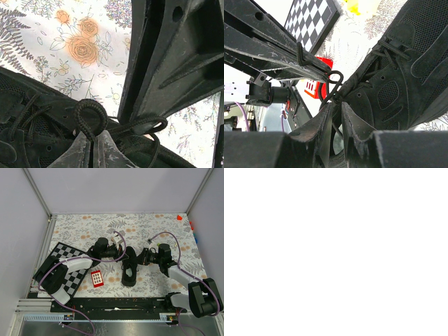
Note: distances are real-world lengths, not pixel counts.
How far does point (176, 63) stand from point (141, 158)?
87 millimetres

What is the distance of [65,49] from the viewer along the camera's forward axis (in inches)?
12.75

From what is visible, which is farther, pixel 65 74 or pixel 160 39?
pixel 65 74

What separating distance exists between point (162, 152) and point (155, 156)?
0.012 metres

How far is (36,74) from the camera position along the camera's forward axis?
29.0 cm

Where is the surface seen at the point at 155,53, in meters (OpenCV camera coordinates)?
(0.027, -0.018, 0.154)

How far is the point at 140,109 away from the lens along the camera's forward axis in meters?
0.158

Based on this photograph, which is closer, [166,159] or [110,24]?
[166,159]

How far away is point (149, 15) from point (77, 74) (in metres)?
0.165

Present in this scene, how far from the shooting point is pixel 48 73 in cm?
29.8

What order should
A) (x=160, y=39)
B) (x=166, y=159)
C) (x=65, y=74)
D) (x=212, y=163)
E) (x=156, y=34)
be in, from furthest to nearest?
(x=212, y=163)
(x=65, y=74)
(x=166, y=159)
(x=156, y=34)
(x=160, y=39)

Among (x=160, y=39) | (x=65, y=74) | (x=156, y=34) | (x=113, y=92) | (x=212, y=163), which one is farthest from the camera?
(x=212, y=163)

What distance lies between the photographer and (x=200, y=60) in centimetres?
16.3

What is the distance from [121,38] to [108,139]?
27.4cm

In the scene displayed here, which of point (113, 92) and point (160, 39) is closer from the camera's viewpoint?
point (160, 39)

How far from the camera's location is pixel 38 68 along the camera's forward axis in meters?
0.296

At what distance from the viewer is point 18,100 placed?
196mm

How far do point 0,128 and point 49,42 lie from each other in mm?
161

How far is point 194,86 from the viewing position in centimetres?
17.5

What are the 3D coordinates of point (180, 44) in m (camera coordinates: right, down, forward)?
(0.043, -0.024, 0.158)

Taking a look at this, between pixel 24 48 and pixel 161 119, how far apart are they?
20.3 cm

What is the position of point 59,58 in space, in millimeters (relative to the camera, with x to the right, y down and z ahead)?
(-67, -32, 314)

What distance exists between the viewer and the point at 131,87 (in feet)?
0.570
